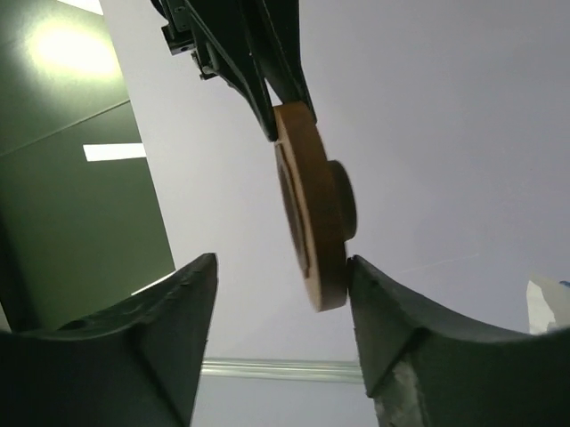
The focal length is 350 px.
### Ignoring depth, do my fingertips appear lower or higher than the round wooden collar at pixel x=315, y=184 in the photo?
The fingertips are lower in the photo.

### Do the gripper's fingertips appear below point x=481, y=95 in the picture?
Yes.

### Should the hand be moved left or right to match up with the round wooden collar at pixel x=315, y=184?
It's right for the round wooden collar at pixel x=315, y=184.

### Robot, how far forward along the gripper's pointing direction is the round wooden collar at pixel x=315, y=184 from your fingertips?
0.7 cm.

